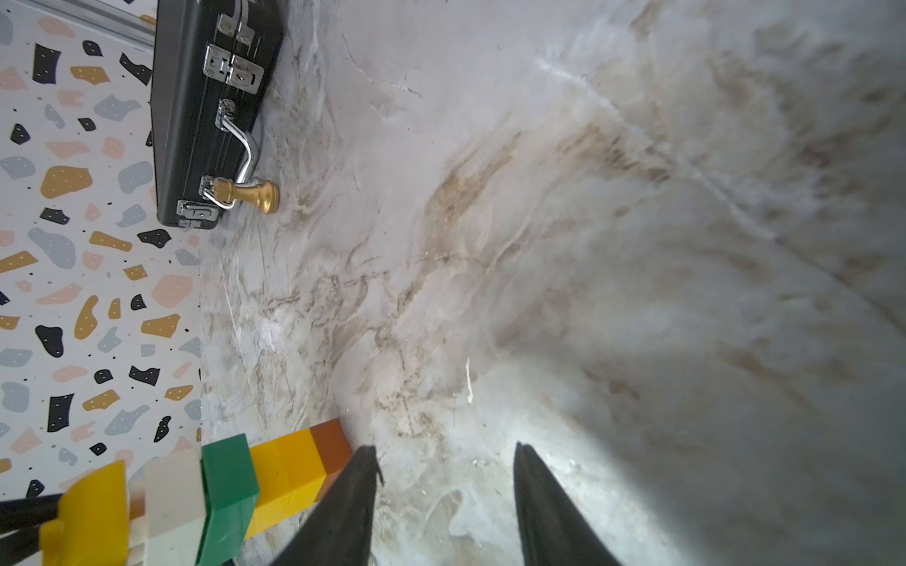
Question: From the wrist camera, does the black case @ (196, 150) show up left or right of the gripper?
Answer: Left

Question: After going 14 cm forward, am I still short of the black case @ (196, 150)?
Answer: Yes

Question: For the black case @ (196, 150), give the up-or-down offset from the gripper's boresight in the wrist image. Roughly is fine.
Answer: Up 5 cm

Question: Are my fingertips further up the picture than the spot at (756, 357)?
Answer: No

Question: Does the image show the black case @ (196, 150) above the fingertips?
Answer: Yes

